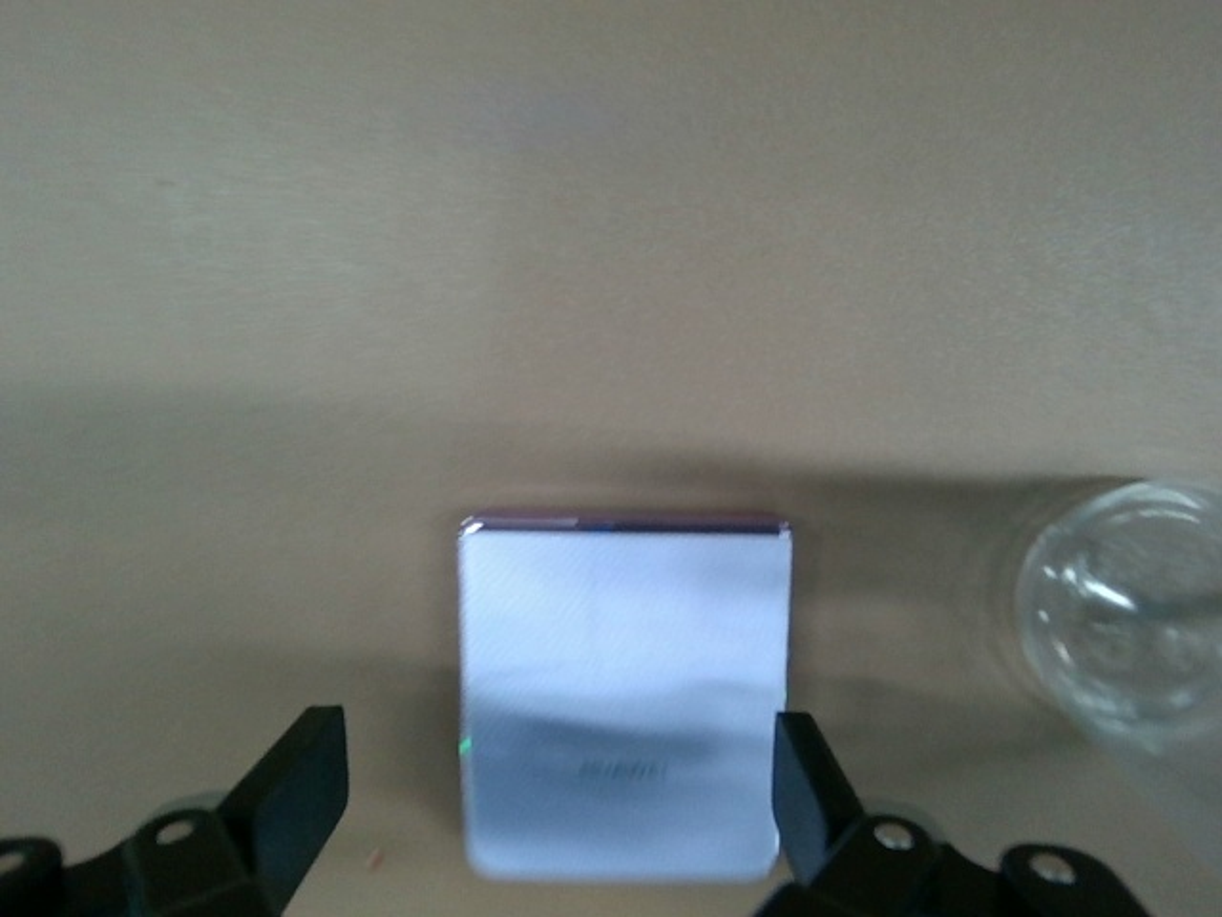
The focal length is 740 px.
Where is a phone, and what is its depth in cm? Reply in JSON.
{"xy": [625, 635], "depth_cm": 17.1}
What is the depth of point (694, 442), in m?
0.176
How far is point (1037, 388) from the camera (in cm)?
17.0
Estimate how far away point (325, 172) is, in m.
0.172
